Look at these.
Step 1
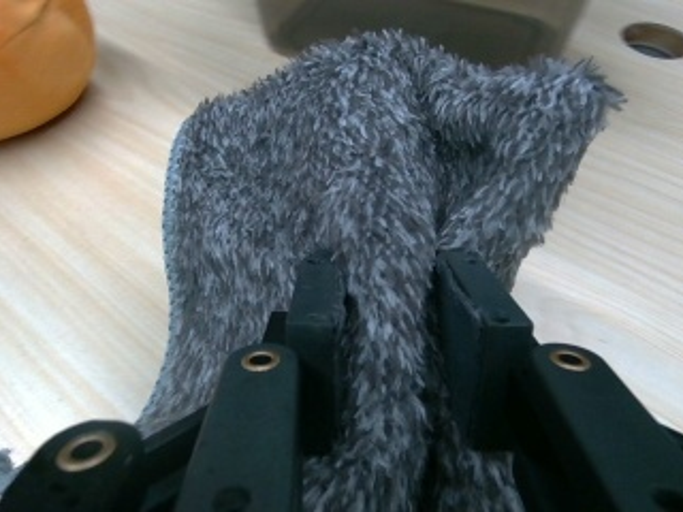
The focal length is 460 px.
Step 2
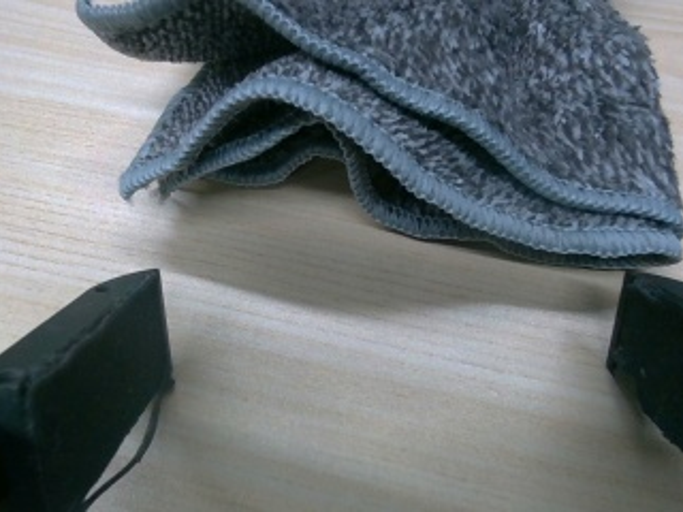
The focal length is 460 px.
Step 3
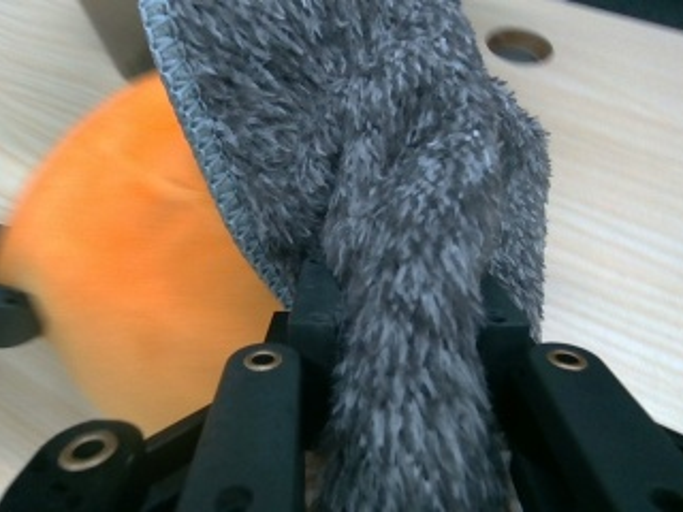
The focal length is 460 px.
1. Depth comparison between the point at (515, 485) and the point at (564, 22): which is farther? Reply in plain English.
The point at (564, 22) is deeper.
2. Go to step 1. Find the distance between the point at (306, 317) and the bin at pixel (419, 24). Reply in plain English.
24.2 cm
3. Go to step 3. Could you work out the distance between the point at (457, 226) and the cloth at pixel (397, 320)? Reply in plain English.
Just about 2.0 cm.
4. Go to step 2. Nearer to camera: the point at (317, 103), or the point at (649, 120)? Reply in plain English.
Should be the point at (317, 103).
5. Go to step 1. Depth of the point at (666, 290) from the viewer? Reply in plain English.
Estimated at 21.6 cm.
